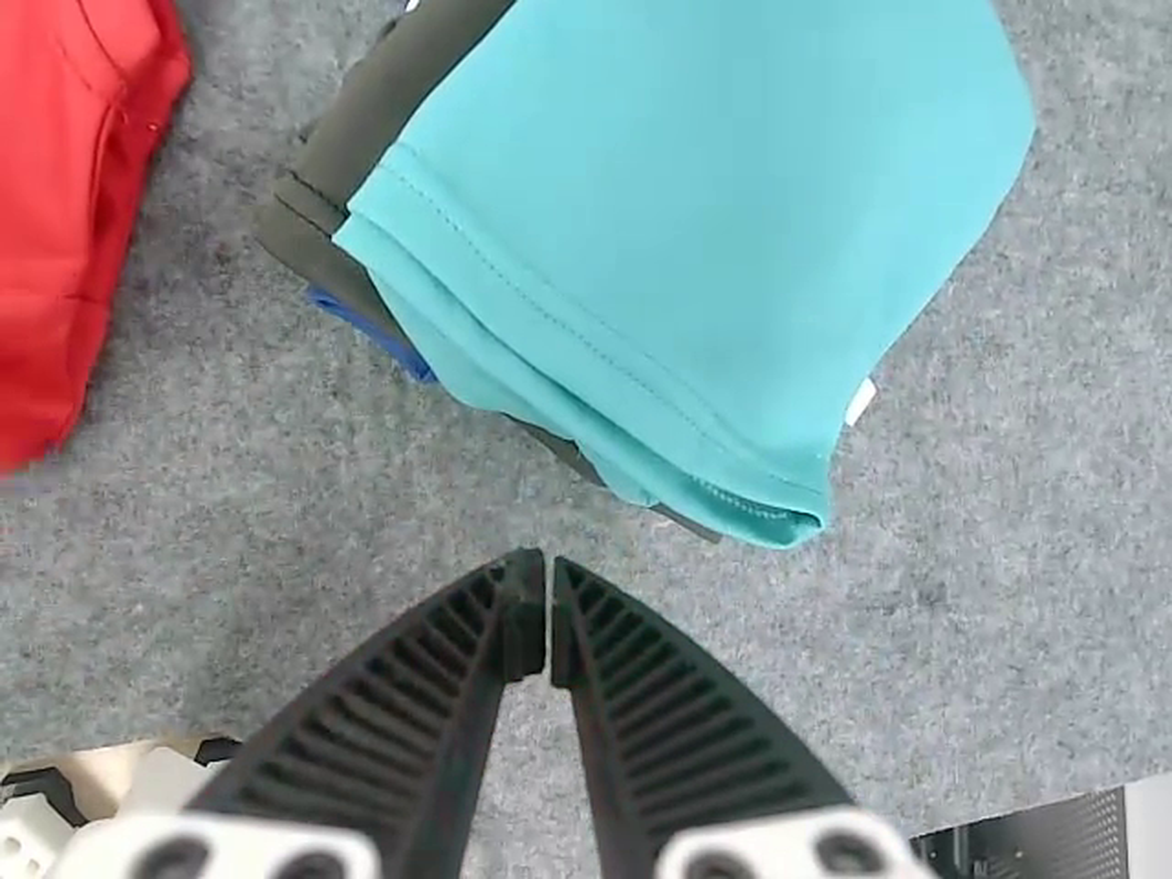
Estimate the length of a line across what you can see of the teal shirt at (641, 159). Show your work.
Actual span ≈ 13.7 cm
Edges: (463, 62), (918, 311)
Span in the image = √((918 - 463)² + (311 - 62)²) = 519 px
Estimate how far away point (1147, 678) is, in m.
0.362
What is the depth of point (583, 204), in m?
0.192
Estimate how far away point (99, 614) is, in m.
0.249
